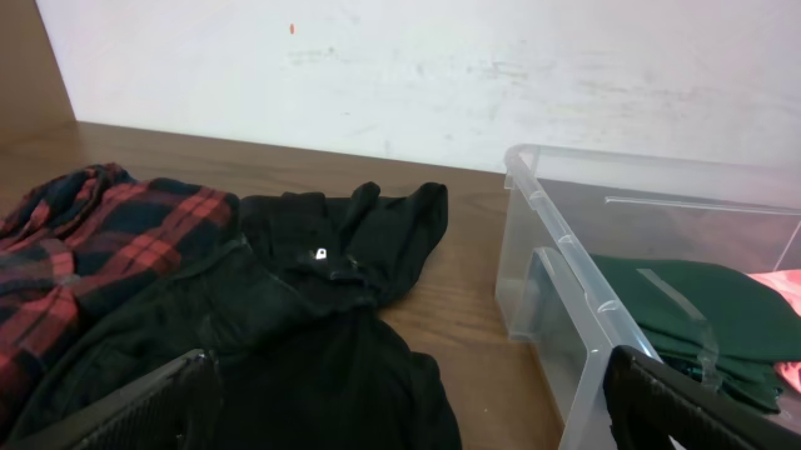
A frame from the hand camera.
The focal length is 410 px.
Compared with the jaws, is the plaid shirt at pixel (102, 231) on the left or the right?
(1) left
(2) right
(1) left
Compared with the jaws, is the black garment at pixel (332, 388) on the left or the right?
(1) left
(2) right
(1) left
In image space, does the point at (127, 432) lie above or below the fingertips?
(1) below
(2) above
(1) below
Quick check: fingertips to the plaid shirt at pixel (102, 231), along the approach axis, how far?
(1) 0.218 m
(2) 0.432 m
(1) 0.218 m
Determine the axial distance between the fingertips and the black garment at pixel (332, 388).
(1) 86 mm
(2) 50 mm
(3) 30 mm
(1) 86 mm
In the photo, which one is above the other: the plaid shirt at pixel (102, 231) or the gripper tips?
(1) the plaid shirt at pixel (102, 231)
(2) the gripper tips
(1) the plaid shirt at pixel (102, 231)
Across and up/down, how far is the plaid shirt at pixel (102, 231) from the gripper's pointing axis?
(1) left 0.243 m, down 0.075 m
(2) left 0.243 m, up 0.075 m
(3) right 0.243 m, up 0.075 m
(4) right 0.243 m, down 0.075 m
(1) left 0.243 m, down 0.075 m
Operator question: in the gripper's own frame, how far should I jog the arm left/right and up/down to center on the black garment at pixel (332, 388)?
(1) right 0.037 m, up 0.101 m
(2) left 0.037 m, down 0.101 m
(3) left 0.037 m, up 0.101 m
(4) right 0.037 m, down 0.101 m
(2) left 0.037 m, down 0.101 m
